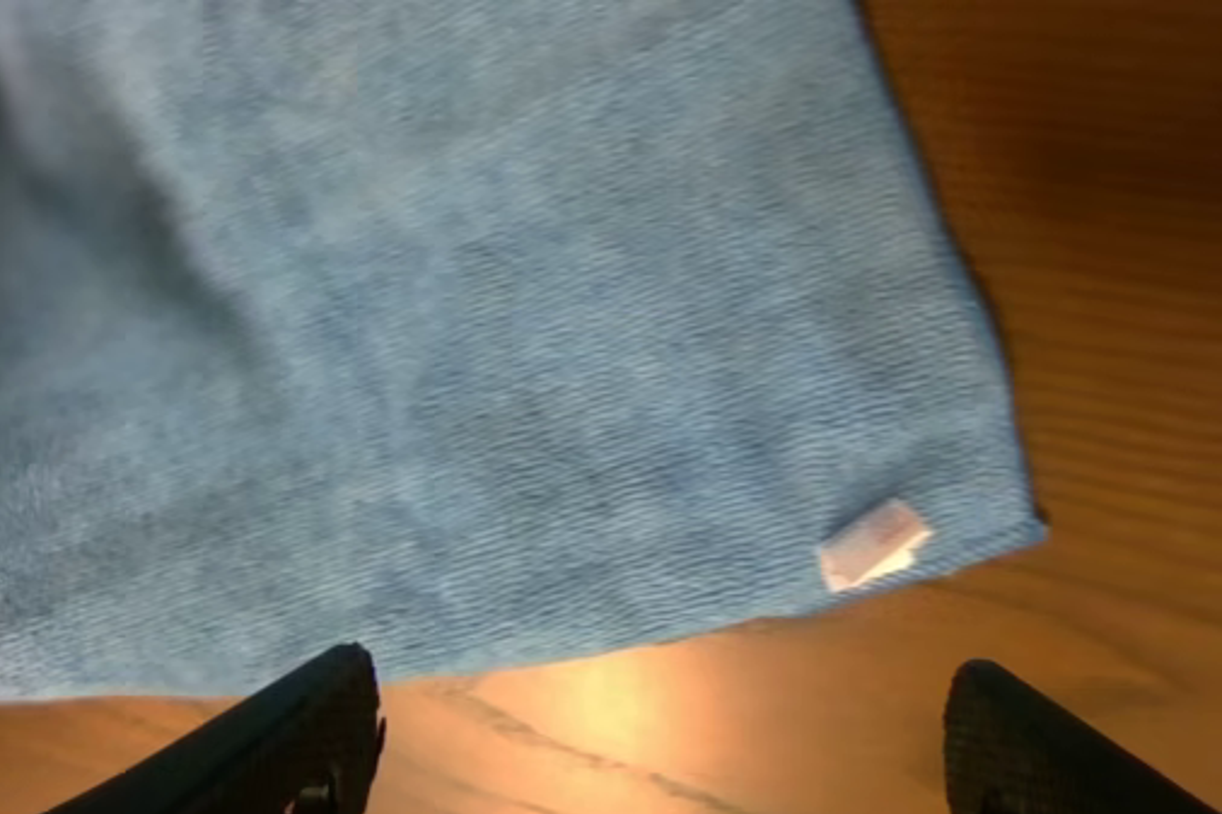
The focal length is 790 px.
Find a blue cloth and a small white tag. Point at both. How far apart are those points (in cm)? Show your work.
Blue cloth: at (438, 310), depth ≈ 20.6 cm
Small white tag: at (877, 542), depth ≈ 19.2 cm
Gap across the image ≈ 12.6 cm
Depth gap = 20.6 - 19.2 = 1.4 cm
Distance = sqrt(gap across the image^2 + depth gap^2) = sqrt(12.6^2 + 1.4^2) = 12.7 cm
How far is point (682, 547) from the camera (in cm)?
20.3
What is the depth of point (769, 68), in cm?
17.8
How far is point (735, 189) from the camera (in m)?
0.184
